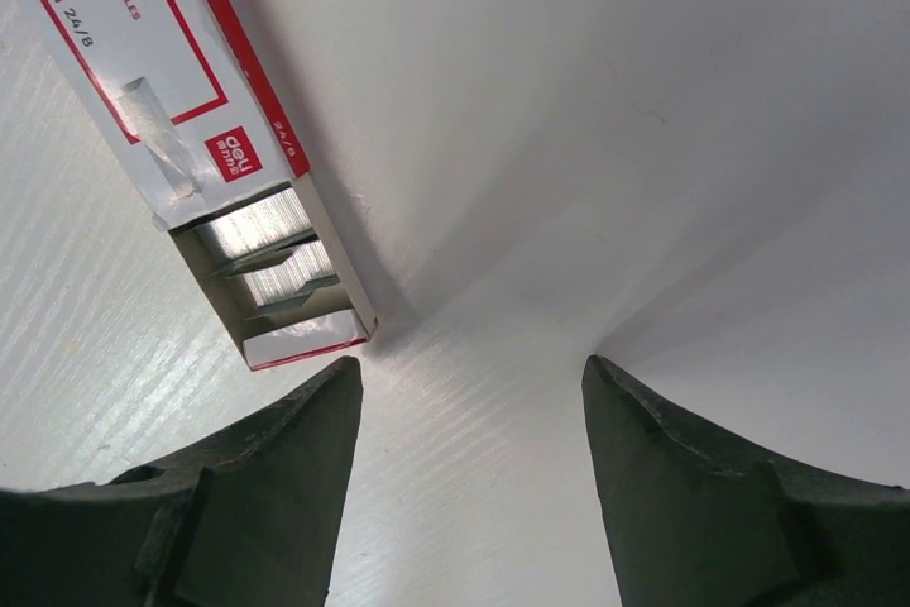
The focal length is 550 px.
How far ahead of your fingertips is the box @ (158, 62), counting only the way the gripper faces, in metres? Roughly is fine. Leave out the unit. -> 0.03
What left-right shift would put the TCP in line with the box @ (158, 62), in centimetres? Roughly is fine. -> left 6
